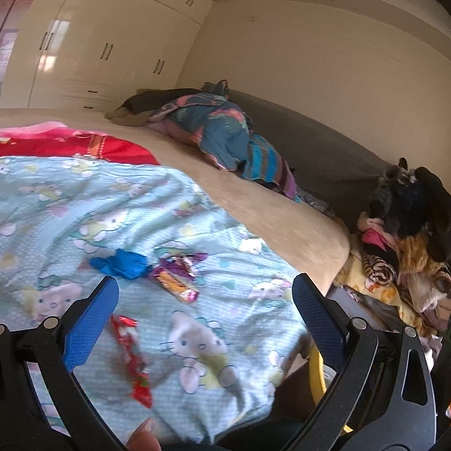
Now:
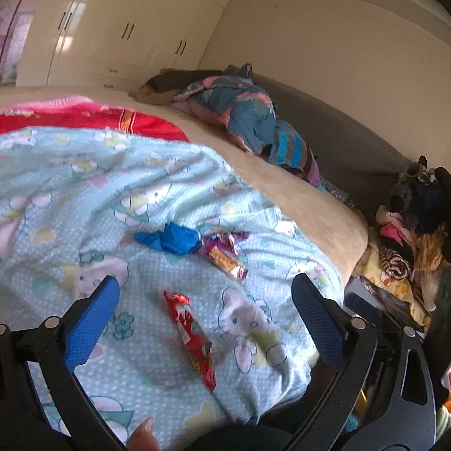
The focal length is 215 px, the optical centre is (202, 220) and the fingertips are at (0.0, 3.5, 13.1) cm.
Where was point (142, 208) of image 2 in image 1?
[100, 235]
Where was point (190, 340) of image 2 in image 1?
[131, 360]
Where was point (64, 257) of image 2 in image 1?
[24, 282]
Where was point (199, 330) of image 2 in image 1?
[137, 351]
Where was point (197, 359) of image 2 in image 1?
[136, 378]
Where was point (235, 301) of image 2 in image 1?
[183, 323]
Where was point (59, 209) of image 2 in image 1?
[22, 237]
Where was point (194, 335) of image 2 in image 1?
[133, 355]
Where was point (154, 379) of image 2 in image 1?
[99, 394]
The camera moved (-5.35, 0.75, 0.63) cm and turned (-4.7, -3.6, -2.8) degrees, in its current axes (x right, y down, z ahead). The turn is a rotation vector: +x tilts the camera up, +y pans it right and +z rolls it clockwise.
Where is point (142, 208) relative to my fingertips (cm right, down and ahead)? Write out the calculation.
Same point in image 1: (100, 235)
Lens distortion: too large to triangulate
Depth by eye ≈ 33.5 cm
Right of the camera ≈ -9.6 cm
Down from the camera ≈ -1.9 cm
From the fingertips = (right, down, depth) − fingertips = (-9.6, -1.9, 33.5) − (0.0, 3.5, 13.1) = (-9.6, -5.4, 20.4) cm
Is that point where the fingertips would close? no
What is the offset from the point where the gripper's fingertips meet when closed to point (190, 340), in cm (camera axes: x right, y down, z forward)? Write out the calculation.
Same point in image 1: (131, 360)
Lens distortion: too large to triangulate
Depth by eye ≈ 17.3 cm
Right of the camera ≈ -1.1 cm
Down from the camera ≈ 10.9 cm
From the fingertips = (right, down, depth) − fingertips = (-1.1, 10.9, 17.3) − (0.0, 3.5, 13.1) = (-1.1, 7.4, 4.2) cm
Is that point where the fingertips would close? no
